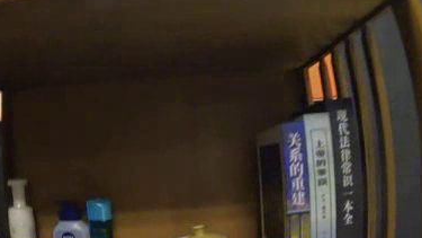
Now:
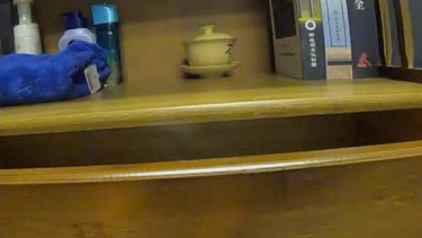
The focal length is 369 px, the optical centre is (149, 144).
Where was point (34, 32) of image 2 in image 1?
[28, 216]
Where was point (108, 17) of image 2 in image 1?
[102, 214]
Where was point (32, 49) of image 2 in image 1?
[27, 235]
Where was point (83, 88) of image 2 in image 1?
out of view
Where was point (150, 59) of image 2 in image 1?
out of view
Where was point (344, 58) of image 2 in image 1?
out of view
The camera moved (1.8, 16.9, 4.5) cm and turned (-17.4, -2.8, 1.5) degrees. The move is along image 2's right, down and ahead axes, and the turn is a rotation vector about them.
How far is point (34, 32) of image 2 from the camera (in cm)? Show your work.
Match in image 1: (28, 216)
Lens distortion: too large to triangulate
Depth ≈ 56.7 cm
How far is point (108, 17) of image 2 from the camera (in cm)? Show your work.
Match in image 1: (102, 214)
Lens distortion: too large to triangulate
Depth ≈ 52.7 cm
